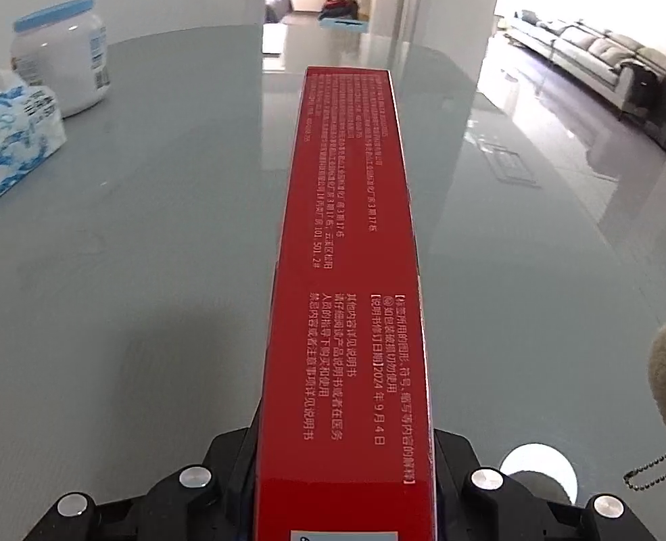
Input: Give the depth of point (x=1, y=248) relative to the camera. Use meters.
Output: Point (x=1, y=248) sits about 0.265 m away.
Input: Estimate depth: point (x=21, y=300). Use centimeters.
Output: I'd say 23.0 cm.
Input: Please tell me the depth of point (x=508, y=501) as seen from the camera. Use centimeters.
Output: Looks like 6.6 cm.
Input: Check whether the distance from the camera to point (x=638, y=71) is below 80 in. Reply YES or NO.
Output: NO.
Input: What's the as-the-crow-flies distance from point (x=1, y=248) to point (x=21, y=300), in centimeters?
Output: The distance is about 8.0 cm.
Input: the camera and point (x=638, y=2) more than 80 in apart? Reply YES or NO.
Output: YES.
